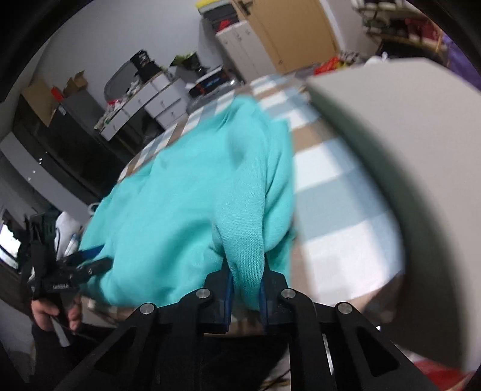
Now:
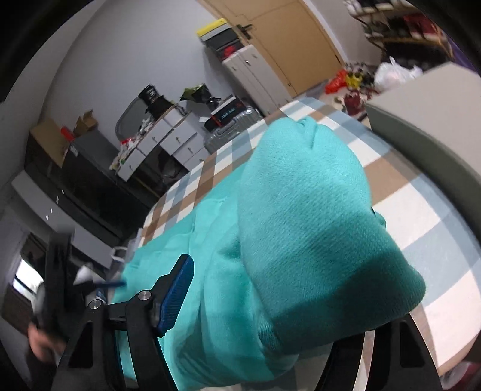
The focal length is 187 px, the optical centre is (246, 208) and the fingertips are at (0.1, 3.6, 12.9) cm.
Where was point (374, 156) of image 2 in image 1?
[304, 121]
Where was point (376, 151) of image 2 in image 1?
[307, 118]
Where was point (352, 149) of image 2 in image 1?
[288, 117]
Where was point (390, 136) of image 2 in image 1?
[321, 108]
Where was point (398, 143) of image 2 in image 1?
[325, 113]
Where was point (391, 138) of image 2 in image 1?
[322, 110]
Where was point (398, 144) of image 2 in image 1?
[325, 114]
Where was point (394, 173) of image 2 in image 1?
[314, 136]
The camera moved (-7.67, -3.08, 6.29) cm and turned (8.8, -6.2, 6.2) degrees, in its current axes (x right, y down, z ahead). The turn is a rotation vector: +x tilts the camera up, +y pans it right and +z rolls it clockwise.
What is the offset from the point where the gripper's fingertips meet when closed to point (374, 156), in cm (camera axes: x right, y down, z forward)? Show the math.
Match in image 1: (304, 121)
Lens distortion: too large to triangulate
Depth ≈ 21.9 cm
Right of the camera ≈ 18.9 cm
Down from the camera ≈ -7.7 cm
From the fingertips = (right, down, depth) − fingertips = (18.9, -7.7, 21.9) − (0.1, 3.6, 12.9) = (18.8, -11.3, 9.0) cm
Between the fingers? no
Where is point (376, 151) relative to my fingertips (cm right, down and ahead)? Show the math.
Match in image 1: (307, 118)
Lens distortion: too large to triangulate
Depth ≈ 22.1 cm
Right of the camera ≈ 19.7 cm
Down from the camera ≈ -8.5 cm
From the fingertips = (right, down, depth) − fingertips = (19.7, -8.5, 22.1) − (0.1, 3.6, 12.9) = (19.6, -12.1, 9.2) cm
Between the fingers? no
